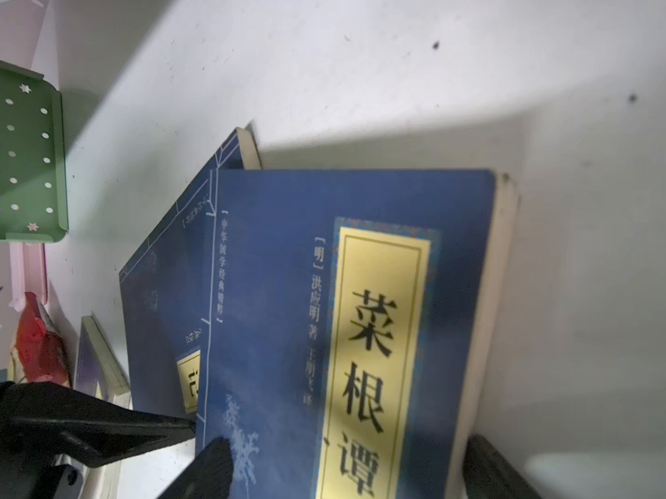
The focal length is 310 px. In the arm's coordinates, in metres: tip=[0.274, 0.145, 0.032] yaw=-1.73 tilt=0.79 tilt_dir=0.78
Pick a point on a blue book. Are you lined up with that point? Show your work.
Blue book: at (349, 275)
Spot straight below the gripper: (356, 448)
Offset right in the picture ≈ -0.003 m
Offset up in the picture ≈ 0.050 m
Picture right, in the arm's axes = (cos(yaw), sin(yaw)) = (cos(-1.73), sin(-1.73)) = (-0.159, -0.987)
Picture up, in the arm's axes = (-sin(yaw), cos(yaw)) = (0.987, -0.159)
Move = offset right × picture right + offset up × picture up = -0.003 × (-0.159, -0.987) + 0.050 × (0.987, -0.159) = (0.050, -0.005) m
Goal = tip + move = (0.274, 0.145) + (0.050, -0.005) = (0.324, 0.140) m
Distance to move = √(0.050² + (-0.005)²) = 0.050 m
Lined up (within 0.02 m)? 0.050 ≥ 0.02, so no
